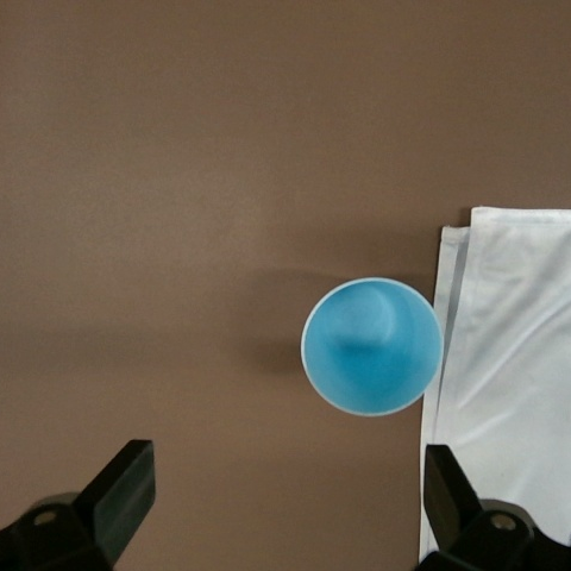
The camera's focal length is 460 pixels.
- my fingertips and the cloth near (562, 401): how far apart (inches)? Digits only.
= 10.2
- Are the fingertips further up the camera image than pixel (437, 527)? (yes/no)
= Yes
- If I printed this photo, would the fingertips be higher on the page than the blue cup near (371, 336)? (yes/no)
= No
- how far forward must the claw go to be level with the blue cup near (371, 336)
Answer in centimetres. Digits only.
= 16.9
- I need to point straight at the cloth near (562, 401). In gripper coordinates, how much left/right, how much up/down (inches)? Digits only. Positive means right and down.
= (7.5, 1.4)
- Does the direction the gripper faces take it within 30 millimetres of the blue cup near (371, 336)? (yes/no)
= No
